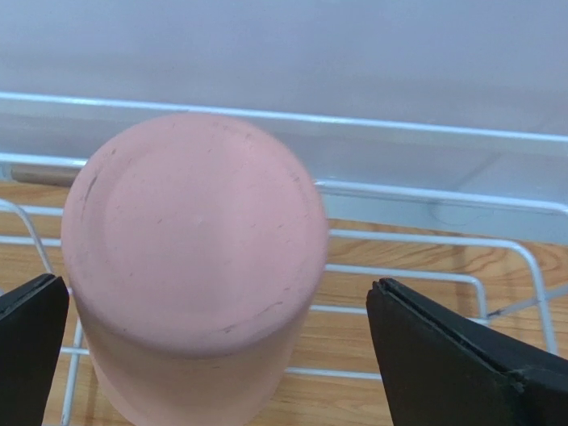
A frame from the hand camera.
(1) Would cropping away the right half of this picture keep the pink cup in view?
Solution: yes
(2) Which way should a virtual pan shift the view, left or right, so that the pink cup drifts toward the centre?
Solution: left
